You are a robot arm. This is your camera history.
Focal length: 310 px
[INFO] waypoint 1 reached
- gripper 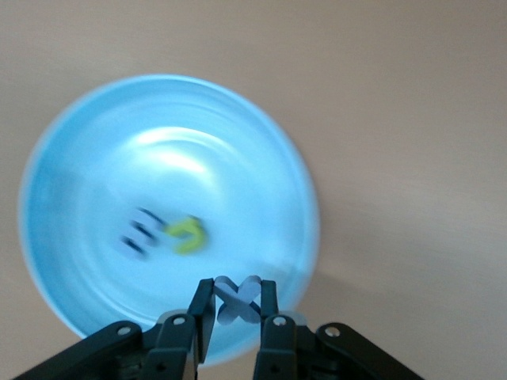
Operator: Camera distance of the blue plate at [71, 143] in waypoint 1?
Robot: 20.9 cm.
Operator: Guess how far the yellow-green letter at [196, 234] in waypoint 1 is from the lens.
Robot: 21.7 cm.
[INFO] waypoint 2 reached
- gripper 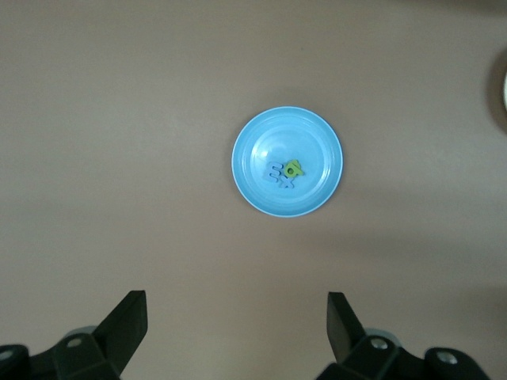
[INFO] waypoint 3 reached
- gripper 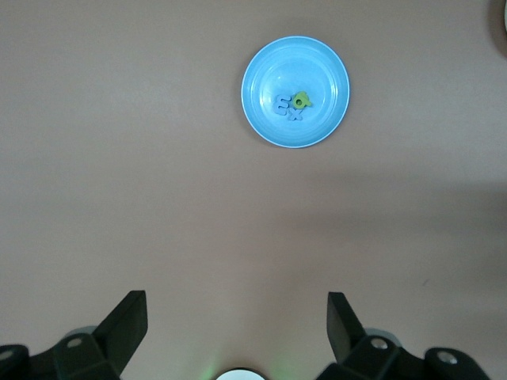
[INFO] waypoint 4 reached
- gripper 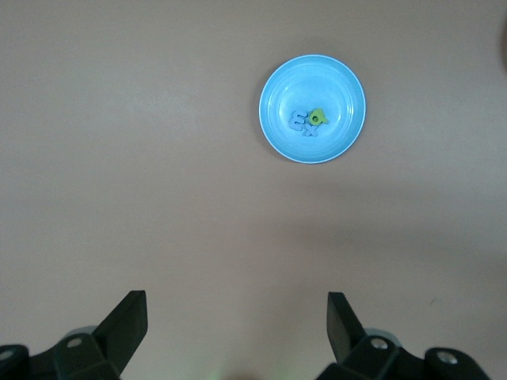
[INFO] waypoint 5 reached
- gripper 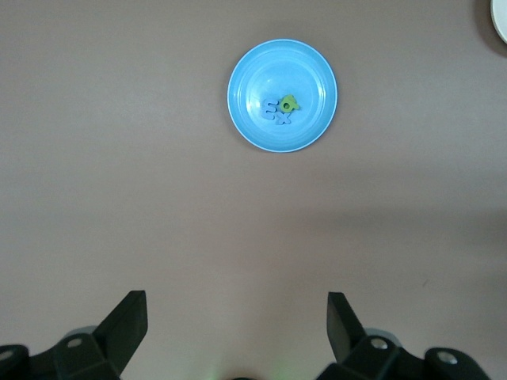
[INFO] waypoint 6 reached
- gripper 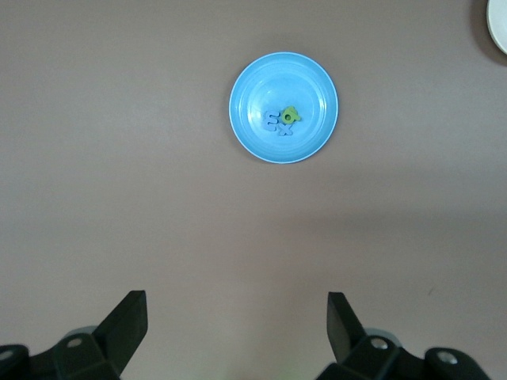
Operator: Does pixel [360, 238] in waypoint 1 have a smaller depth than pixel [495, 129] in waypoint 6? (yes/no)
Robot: Yes.
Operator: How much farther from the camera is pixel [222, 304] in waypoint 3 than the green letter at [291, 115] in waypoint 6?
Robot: 11.4 cm.
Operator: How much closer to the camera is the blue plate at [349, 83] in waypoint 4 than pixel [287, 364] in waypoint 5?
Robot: 11.8 cm.
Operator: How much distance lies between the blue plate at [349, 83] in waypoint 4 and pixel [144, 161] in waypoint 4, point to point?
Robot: 42.9 cm.
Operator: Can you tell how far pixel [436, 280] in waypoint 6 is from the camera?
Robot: 63.8 cm.
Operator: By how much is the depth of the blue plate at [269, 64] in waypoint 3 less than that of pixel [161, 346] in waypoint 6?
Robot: 10.7 cm.
